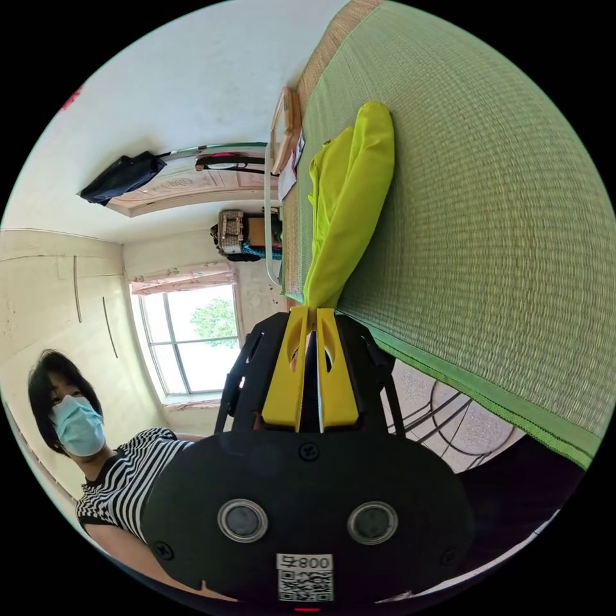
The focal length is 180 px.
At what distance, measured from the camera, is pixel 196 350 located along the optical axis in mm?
3164

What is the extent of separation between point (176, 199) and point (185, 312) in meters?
2.030

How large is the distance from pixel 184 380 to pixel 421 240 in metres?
4.214

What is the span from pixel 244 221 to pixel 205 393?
11.142ft

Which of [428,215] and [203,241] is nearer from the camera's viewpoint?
[428,215]

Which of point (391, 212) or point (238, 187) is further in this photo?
point (238, 187)

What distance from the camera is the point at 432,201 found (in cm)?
9.6

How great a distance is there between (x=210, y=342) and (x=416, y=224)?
3.623 meters

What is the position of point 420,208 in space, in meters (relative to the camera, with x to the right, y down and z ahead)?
(0.083, -0.078, 0.107)

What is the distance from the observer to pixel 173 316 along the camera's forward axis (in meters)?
2.835

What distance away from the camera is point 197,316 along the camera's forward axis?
304.5cm

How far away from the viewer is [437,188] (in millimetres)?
90

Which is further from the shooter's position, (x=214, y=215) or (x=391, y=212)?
(x=214, y=215)

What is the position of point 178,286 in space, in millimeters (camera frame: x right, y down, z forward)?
(-2374, -463, 2719)

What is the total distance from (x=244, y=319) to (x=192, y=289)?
45.72 inches

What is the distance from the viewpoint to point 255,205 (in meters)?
2.431

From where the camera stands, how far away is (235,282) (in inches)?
123.13

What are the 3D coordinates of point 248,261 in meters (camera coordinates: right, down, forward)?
(-1.153, -0.948, 3.187)

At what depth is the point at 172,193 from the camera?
168.2cm

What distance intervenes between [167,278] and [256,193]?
2054mm

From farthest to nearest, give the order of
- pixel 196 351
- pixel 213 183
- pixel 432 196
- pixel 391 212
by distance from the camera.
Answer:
1. pixel 196 351
2. pixel 213 183
3. pixel 391 212
4. pixel 432 196

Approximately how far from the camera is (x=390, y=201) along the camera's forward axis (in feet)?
0.449

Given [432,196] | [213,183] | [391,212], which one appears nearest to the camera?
[432,196]
